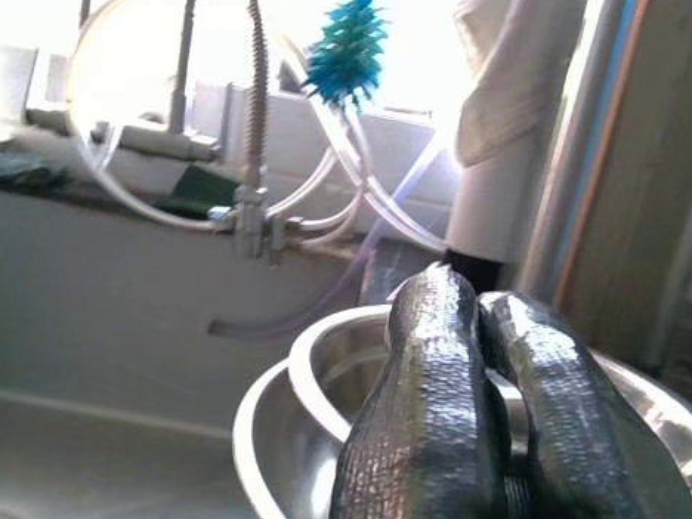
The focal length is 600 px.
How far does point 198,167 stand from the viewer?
0.61 metres

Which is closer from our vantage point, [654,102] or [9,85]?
[654,102]

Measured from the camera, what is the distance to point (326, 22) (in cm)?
46.0

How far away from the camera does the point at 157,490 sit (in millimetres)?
563

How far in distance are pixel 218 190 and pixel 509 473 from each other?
0.58 m

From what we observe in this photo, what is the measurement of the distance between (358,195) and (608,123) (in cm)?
21.3

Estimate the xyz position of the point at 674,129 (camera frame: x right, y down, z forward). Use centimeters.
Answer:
(19.5, -7.8, 33.8)

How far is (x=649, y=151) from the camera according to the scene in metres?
0.34

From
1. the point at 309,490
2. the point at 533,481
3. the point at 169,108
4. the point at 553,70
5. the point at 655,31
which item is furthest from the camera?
the point at 169,108

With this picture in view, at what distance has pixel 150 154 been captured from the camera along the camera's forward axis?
598mm

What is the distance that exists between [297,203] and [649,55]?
0.35 m

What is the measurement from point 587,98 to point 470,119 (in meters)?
0.12

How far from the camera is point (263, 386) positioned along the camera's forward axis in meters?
0.18

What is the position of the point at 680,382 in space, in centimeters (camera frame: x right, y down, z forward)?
(22.4, 8.2, 37.5)

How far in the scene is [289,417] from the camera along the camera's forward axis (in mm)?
178

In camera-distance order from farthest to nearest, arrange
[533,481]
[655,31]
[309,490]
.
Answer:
[655,31] → [309,490] → [533,481]

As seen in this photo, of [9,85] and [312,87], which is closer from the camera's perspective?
[312,87]

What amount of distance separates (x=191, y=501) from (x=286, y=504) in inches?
17.83

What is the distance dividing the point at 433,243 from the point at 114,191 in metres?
0.30

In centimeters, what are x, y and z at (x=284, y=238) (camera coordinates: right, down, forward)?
(-4.9, -1.7, 48.1)

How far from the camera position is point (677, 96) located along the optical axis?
13.14 inches

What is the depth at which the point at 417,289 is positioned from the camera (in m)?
0.09

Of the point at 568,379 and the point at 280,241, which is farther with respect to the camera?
the point at 280,241
